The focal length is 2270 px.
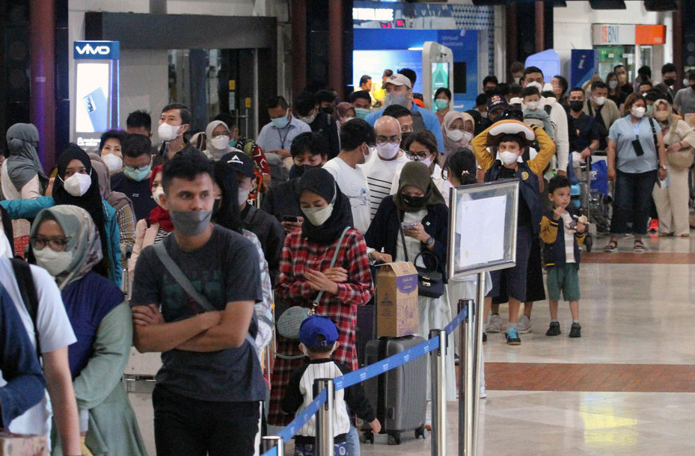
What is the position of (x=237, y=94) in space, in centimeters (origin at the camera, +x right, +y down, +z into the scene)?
(-175, -213, 3623)

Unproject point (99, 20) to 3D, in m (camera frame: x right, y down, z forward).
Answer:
(-3.28, -2.74, 30.00)

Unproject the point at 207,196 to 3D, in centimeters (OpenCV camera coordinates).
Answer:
(-50, -11, 815)

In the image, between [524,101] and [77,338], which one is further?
[524,101]

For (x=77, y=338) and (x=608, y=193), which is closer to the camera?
(x=77, y=338)

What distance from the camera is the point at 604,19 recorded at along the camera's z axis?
180 feet

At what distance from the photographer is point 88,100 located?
25.2 m

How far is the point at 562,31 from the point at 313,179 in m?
41.2

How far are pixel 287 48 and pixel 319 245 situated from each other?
2488 cm

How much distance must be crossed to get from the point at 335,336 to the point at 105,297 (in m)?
3.23

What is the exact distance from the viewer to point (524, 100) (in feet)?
80.3

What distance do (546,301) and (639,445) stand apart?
390 inches

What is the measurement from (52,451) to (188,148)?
2587mm

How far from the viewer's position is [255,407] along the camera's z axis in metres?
8.20

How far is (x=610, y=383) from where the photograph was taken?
16.2 meters

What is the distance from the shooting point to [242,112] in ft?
119

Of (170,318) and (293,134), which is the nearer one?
(170,318)

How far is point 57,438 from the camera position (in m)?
7.52

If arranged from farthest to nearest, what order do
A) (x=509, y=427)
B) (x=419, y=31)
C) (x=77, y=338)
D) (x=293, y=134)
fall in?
(x=419, y=31)
(x=293, y=134)
(x=509, y=427)
(x=77, y=338)

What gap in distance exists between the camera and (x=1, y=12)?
84.1ft

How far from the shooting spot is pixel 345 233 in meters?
11.7

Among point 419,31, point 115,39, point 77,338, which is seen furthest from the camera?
point 419,31

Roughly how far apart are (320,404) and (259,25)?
2747 centimetres
